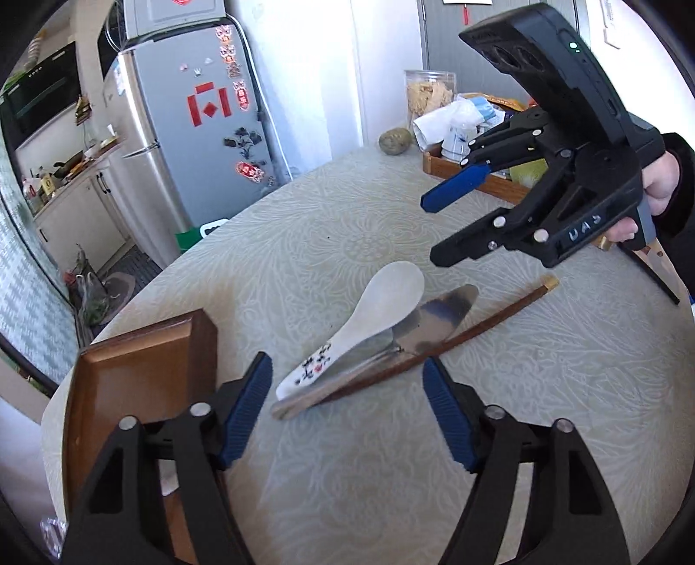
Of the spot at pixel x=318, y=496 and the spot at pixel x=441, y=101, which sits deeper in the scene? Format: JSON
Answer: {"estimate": "spot at pixel x=441, y=101"}
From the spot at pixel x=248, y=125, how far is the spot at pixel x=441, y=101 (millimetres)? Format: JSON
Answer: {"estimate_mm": 616}
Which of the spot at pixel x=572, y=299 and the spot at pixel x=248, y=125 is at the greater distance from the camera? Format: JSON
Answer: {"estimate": "spot at pixel x=248, y=125"}
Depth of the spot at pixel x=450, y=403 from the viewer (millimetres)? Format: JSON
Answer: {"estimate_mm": 83}
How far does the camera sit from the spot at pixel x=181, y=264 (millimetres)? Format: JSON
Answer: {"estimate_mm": 277}
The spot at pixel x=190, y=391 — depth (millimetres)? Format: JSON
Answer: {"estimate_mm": 138}
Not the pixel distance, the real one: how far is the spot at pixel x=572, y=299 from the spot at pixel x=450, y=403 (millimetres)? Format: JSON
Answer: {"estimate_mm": 196}
